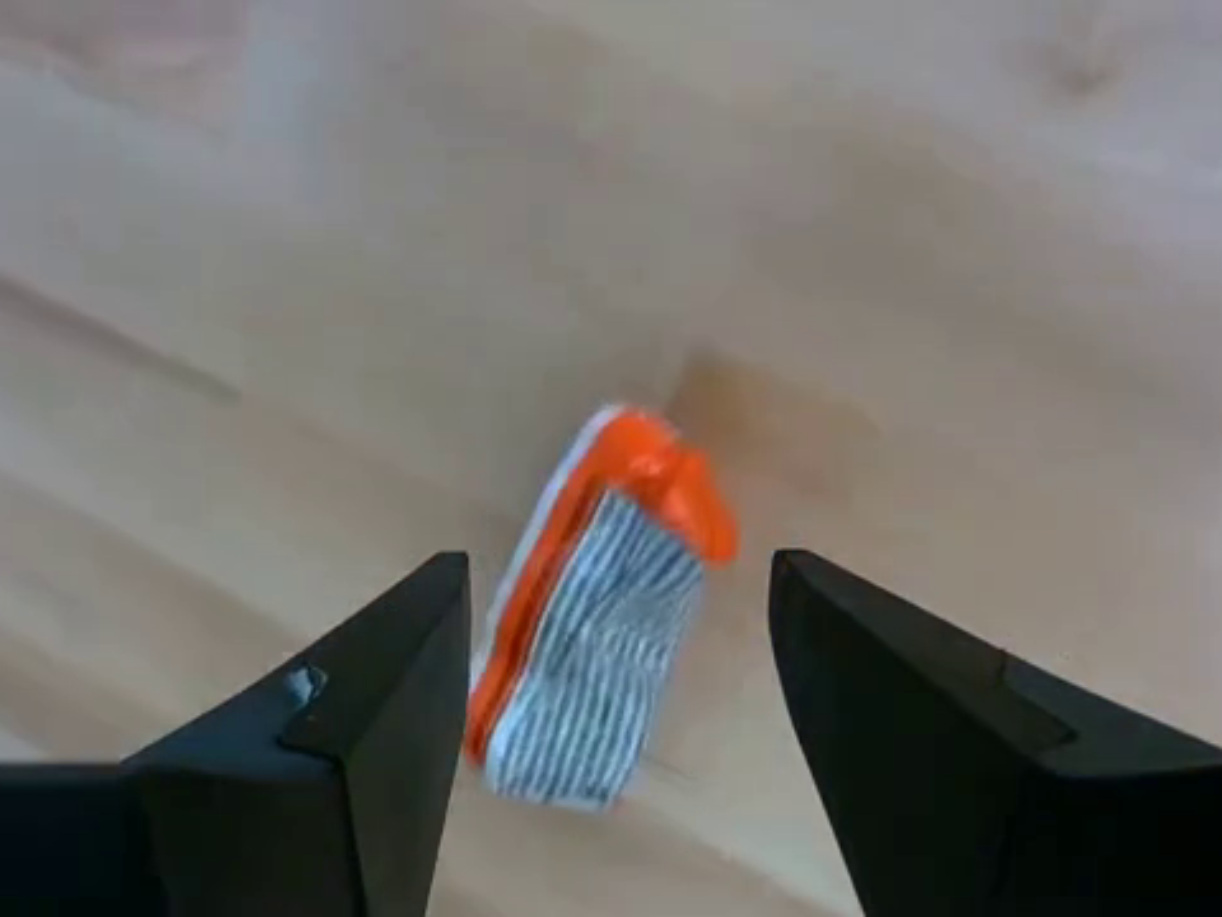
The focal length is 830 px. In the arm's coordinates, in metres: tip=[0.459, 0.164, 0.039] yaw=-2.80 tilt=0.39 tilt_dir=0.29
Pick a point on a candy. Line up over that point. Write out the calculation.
Candy: at (594, 610)
Spot straight below the gripper: (690, 520)
Gap right in the picture ≈ -0.014 m
Gap up in the picture ≈ -0.016 m
Picture right, in the arm's axes = (cos(yaw), sin(yaw)) = (cos(-2.80), sin(-2.80)) = (-0.942, -0.335)
Picture up, in the arm's axes = (-sin(yaw), cos(yaw)) = (0.335, -0.942)
Move = gap right × picture right + gap up × picture up = -0.014 × (-0.942, -0.335) + (-0.016) × (0.335, -0.942) = (0.008, 0.020) m
Goal = tip + move = (0.459, 0.164) + (0.008, 0.020) = (0.467, 0.184) m
Distance to move = √(0.008² + 0.020²) = 0.022 m
Lined up before moving (within 0.02 m)? 0.022 ≥ 0.02, so no
